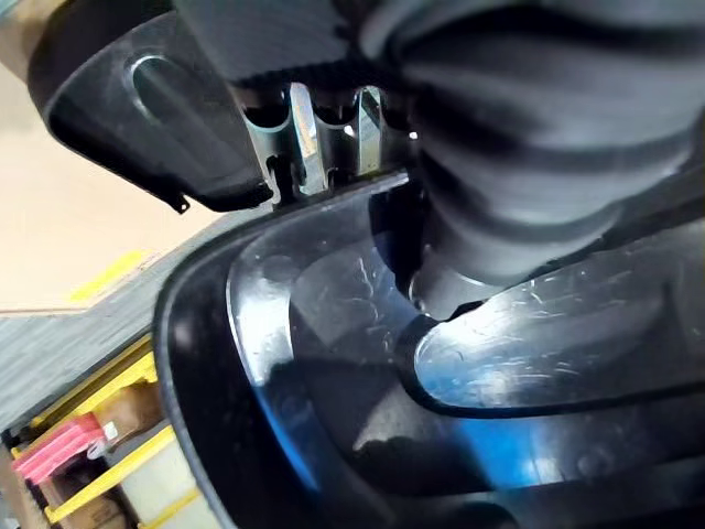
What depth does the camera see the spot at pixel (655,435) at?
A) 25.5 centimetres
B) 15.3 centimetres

B) 15.3 centimetres

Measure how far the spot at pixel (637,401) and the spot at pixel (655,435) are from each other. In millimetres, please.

16 millimetres.

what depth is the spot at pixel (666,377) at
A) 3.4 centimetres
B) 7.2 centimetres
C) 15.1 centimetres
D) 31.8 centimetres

C) 15.1 centimetres

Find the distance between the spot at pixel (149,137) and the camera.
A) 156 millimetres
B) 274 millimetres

B) 274 millimetres

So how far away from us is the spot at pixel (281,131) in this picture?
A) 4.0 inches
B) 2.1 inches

A) 4.0 inches

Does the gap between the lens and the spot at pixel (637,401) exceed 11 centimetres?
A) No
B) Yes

B) Yes

